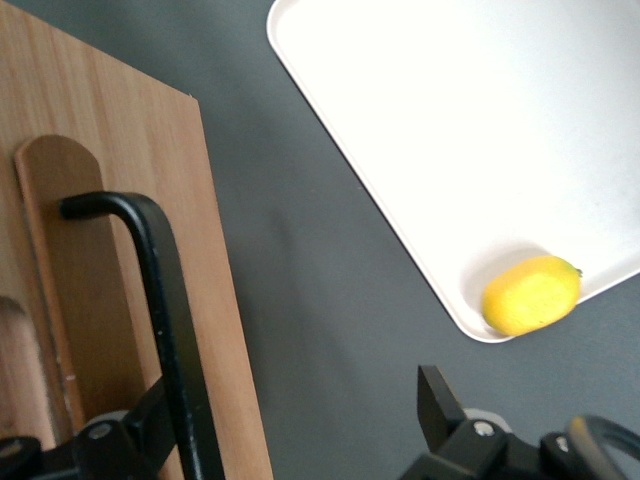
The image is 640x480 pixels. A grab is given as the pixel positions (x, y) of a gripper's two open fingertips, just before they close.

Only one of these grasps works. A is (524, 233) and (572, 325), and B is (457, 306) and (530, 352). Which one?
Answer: A

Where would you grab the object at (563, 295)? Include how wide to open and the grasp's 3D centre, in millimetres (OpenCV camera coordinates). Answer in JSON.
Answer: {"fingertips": [[471, 287], [581, 292]], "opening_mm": 87, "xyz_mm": [171, 42, 328]}

